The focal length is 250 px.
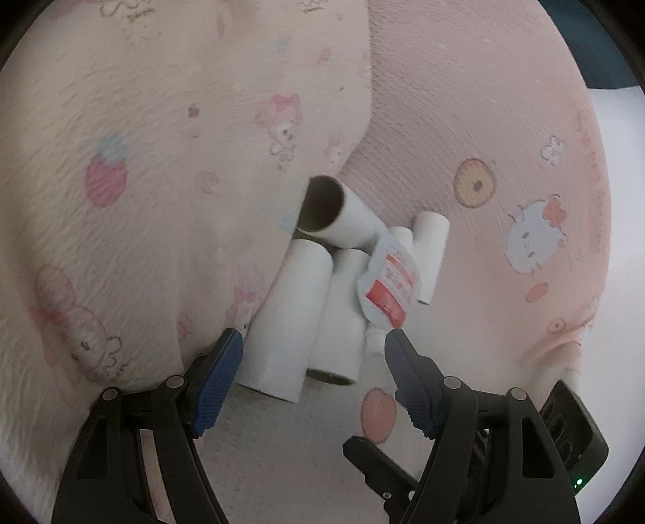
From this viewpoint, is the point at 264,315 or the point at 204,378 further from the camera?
the point at 264,315

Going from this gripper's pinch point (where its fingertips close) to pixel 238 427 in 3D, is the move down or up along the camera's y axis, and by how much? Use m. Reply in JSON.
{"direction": "down", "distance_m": 0.068}

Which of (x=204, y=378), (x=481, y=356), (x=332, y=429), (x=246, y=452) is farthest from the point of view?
(x=481, y=356)

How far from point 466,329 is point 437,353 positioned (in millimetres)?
128

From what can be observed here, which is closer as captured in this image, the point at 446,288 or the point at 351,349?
the point at 351,349

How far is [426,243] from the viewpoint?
0.853 ft

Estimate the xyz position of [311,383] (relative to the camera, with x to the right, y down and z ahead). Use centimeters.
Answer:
(-0.6, 8.8, 17.6)

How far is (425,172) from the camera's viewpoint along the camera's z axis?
0.260 m

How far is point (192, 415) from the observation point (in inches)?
2.44

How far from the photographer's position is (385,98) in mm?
220

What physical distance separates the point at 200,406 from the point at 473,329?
46.7 cm

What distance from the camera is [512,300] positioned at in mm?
394

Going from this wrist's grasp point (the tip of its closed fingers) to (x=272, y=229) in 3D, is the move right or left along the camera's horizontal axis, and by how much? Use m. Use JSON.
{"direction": "left", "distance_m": 0.025}

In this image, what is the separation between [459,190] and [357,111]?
16.7 centimetres

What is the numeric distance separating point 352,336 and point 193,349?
0.350 feet

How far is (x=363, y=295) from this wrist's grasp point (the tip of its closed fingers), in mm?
59

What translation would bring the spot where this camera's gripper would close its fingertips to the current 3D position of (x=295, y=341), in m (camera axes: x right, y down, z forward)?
(-0.013, 0.006, 0.006)

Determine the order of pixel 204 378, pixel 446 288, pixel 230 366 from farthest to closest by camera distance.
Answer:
pixel 446 288 → pixel 230 366 → pixel 204 378

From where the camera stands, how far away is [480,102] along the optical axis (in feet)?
0.661

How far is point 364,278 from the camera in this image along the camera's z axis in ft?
0.595

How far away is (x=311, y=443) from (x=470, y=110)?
1.238 ft

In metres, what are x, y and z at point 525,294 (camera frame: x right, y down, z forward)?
(0.437, 0.053, 0.388)

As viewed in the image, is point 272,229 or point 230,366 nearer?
point 230,366

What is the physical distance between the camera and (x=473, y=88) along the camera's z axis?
194 mm

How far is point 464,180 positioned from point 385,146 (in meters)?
0.112

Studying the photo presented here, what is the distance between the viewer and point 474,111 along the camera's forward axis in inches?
8.24

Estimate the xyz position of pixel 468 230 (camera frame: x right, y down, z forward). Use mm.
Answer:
(209, -53, 298)
